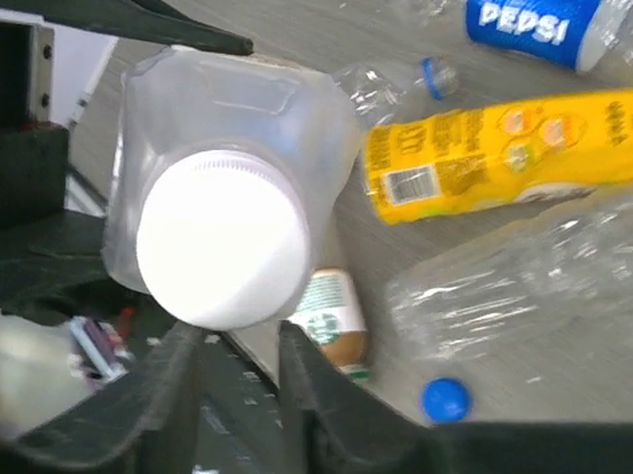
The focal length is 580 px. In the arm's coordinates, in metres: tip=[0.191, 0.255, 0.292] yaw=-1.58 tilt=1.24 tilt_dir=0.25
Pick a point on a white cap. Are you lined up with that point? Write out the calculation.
White cap: at (224, 251)
Spot straight below the gripper: (513, 387)
Offset right in the image ≈ 0.013 m, ignoring height (the point only appears left of the landing spot because of the viewpoint)
Offset up in the image ≈ 0.014 m
Image right, in the arm's axes = (cos(yaw), sin(yaw)) = (cos(-1.58), sin(-1.58)) = (-0.009, -1.000)
Image up, in the arm's axes = (-sin(yaw), cos(yaw)) = (1.000, -0.009)
Move = offset right · image right + offset up · image up = 0.013 · (-0.009, -1.000) + 0.014 · (1.000, -0.009) = (0.014, -0.013) m
New position = tip + move = (0.191, 0.255) + (0.014, -0.013) = (0.205, 0.242) m
Length of the move = √(0.014² + (-0.013)²) = 0.019 m
Lined up (within 0.02 m)? 0.019 < 0.02, so yes
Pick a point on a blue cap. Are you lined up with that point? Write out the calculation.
Blue cap: at (444, 399)
Spot straight below the gripper: (513, 387)
Offset right in the image ≈ -0.041 m
Offset up in the image ≈ -0.006 m
Image right, in the arm's axes = (cos(yaw), sin(yaw)) = (cos(-1.58), sin(-1.58)) = (-0.009, -1.000)
Image up, in the arm's axes = (-sin(yaw), cos(yaw)) = (1.000, -0.009)
Move = offset right · image right + offset up · image up = -0.041 · (-0.009, -1.000) + (-0.006) · (1.000, -0.009) = (-0.006, 0.041) m
New position = tip + move = (0.191, 0.255) + (-0.006, 0.041) = (0.185, 0.296) m
Length of the move = √((-0.006)² + 0.041²) = 0.041 m
Lined up (within 0.02 m)? 0.041 ≥ 0.02, so no
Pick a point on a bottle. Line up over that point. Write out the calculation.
Bottle: at (240, 125)
Spot straight below the gripper: (513, 387)
Offset right in the image ≈ 0.008 m, ignoring height (the point only appears left of the landing spot because of the viewpoint)
Offset up in the image ≈ 0.053 m
Image right, in the arm's axes = (cos(yaw), sin(yaw)) = (cos(-1.58), sin(-1.58)) = (-0.009, -1.000)
Image up, in the arm's axes = (-sin(yaw), cos(yaw)) = (1.000, -0.009)
Move = offset right · image right + offset up · image up = 0.008 · (-0.009, -1.000) + 0.053 · (1.000, -0.009) = (0.053, -0.008) m
New position = tip + move = (0.191, 0.255) + (0.053, -0.008) = (0.244, 0.247) m
Length of the move = √(0.053² + (-0.008)²) = 0.054 m
Lined up before moving (within 0.02 m)? 0.054 ≥ 0.02, so no
